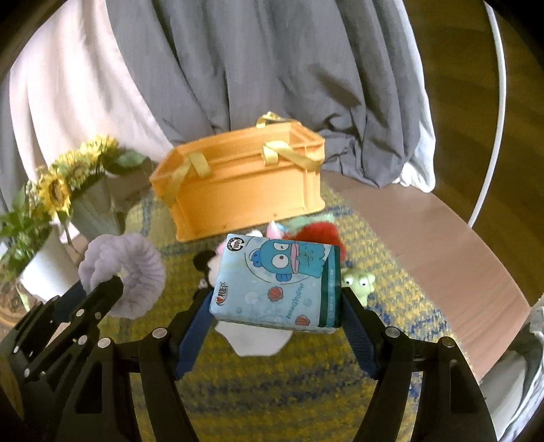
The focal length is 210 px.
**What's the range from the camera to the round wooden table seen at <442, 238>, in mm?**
309 millimetres

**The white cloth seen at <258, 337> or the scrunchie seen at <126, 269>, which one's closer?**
The scrunchie

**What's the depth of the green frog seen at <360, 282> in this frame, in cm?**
21.9 centimetres

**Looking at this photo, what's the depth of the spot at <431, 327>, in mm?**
191 millimetres

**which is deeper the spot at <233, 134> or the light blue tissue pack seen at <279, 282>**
The spot at <233, 134>

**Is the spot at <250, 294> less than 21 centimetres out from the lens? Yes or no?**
Yes

